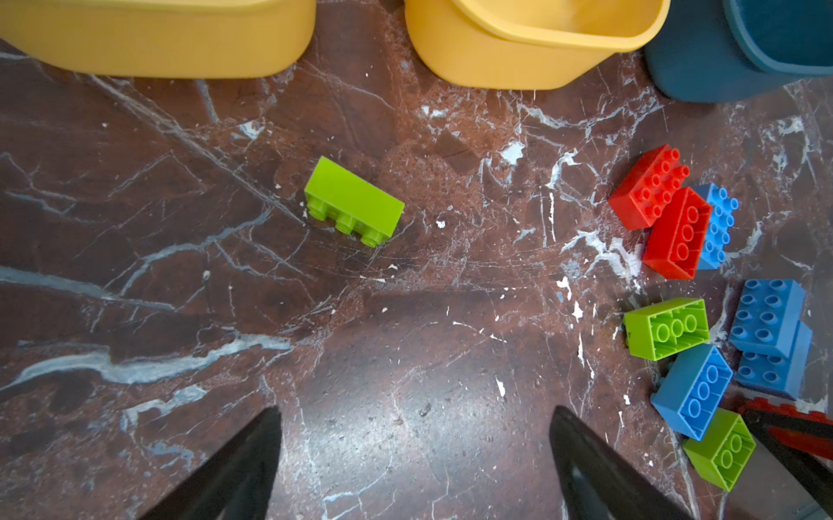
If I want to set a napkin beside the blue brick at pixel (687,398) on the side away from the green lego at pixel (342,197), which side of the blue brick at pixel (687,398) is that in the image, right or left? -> right
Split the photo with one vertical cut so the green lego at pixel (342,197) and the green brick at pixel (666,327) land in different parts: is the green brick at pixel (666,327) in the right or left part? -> right
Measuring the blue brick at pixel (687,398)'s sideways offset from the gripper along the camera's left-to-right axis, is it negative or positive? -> positive
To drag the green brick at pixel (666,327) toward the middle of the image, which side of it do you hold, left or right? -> left
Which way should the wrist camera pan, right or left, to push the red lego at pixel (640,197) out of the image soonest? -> left
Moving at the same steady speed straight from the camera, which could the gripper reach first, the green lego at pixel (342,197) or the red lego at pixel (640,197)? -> the green lego
